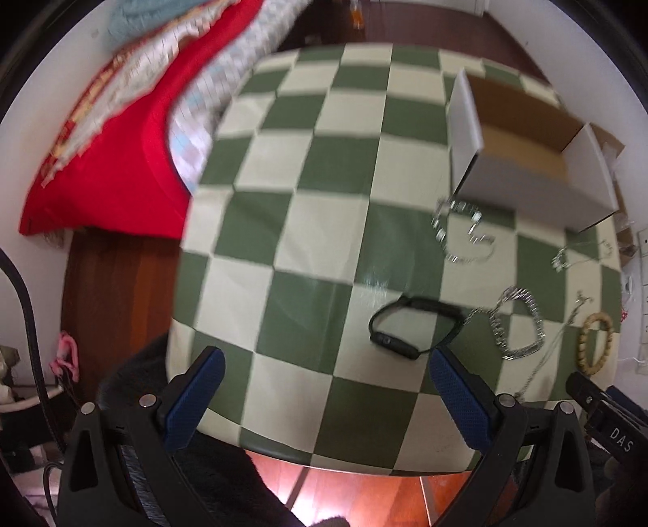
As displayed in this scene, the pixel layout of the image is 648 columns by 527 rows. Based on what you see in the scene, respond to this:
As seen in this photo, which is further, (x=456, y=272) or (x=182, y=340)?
(x=182, y=340)

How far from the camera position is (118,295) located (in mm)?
813

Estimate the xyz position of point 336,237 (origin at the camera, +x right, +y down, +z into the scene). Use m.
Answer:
(0.010, -0.033, 0.219)

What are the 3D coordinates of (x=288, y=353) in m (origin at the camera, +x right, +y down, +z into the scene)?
(-0.032, 0.068, 0.209)

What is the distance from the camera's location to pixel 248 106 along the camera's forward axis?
27.9cm

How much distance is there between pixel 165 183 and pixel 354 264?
337 millimetres

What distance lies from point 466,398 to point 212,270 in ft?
0.79

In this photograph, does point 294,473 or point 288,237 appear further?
point 294,473

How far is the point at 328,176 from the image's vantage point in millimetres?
232

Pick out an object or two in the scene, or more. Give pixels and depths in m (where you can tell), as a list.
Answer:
- green-and-cream checkered table (308, 211): 0.229 m
- red cover (109, 134)
- black band (413, 326)
- open white cardboard box (527, 154)
- wooden bead bracelet (595, 343)
- thick silver chain bracelet (516, 324)

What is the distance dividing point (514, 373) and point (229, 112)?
46.7cm

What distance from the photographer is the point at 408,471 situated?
0.546 ft

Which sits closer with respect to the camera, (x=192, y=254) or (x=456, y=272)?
(x=456, y=272)

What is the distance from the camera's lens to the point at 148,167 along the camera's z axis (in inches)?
11.64

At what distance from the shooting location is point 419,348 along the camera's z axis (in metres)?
0.19

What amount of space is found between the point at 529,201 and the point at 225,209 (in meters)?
0.31

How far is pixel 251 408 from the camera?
205 millimetres

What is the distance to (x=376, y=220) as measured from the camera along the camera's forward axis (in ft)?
0.70
